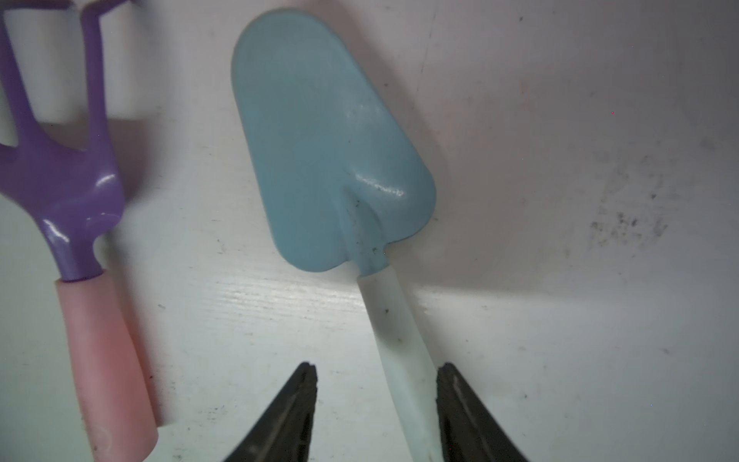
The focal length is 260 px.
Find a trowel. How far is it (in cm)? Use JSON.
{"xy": [347, 188], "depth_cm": 10.7}
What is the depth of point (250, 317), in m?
0.13
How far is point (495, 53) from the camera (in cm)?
10.3
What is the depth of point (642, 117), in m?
0.11
